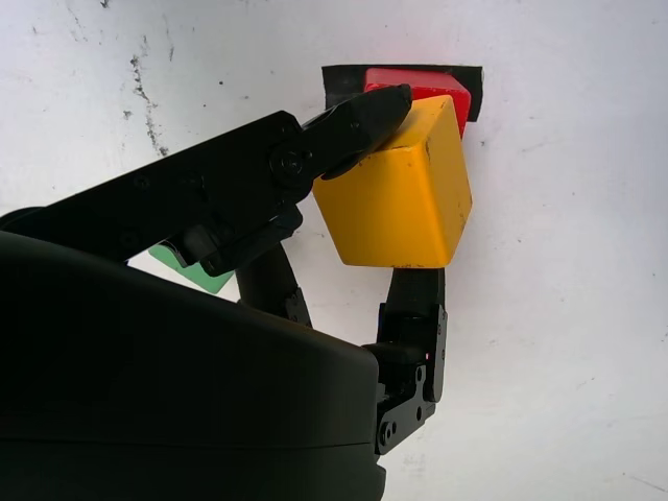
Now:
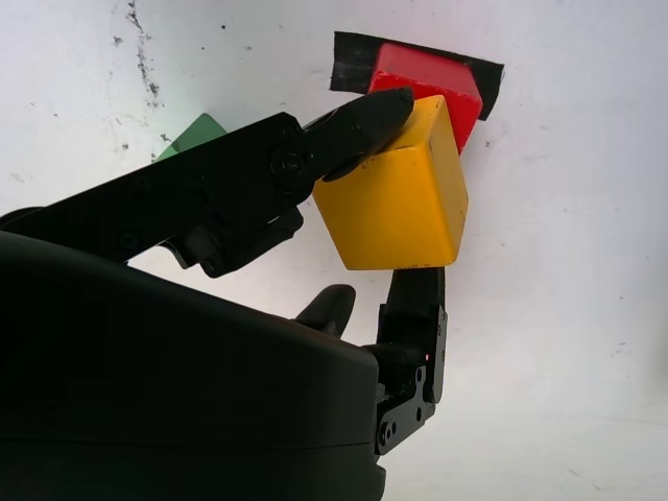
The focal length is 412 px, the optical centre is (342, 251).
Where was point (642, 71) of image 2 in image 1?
[611, 47]
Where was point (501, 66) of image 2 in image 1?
[479, 68]
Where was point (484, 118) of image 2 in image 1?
[474, 119]
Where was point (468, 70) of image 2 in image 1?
[450, 77]
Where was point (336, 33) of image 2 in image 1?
[323, 68]
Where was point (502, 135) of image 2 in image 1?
[495, 132]
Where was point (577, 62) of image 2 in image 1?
[549, 50]
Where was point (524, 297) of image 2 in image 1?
[554, 294]
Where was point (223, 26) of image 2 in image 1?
[221, 82]
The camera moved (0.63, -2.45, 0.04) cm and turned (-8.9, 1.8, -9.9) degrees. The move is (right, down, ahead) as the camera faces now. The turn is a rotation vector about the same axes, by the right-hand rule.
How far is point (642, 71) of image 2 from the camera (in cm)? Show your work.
In image 1: (611, 47)
Lens distortion: small
Without the rotation = (611, 47) rotated by (8.9, -1.8, 9.9) degrees = (653, 20)
Parallax in y = 20 − 71 = -51 px
Pixels from centre = 20 − 251 = -231 px
Depth = (focal length × move down − pixels from centre × move ahead) ÷ parallax = (412 × (-2.45) − (-231) × 0.04) ÷ (-51) = (-1009.4 − (-9.24)) ÷ (-51) = -1000.16 ÷ (-51) = 19.6 cm
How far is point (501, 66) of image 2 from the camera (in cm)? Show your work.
In image 1: (479, 68)
Lens distortion: small
Without the rotation = (479, 68) rotated by (8.9, -1.8, 9.9) degrees = (512, 16)
Parallax in y = 16 − 66 = -50 px
Pixels from centre = 16 − 251 = -235 px
Depth = (focal length × move down − pixels from centre × move ahead) ÷ parallax = (412 × (-2.45) − (-235) × 0.04) ÷ (-50) = (-1009.4 − (-9.4)) ÷ (-50) = -1000 ÷ (-50) = 20.0 cm
